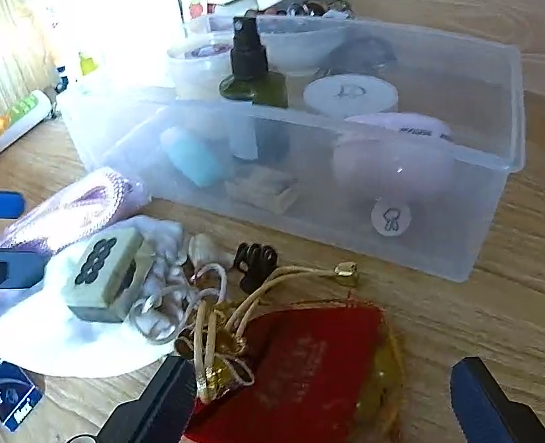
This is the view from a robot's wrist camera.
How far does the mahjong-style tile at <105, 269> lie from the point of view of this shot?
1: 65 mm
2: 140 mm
2
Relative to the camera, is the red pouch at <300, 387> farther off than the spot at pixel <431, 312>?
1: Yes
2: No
2
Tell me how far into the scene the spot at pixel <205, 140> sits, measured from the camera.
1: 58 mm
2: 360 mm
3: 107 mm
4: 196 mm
4
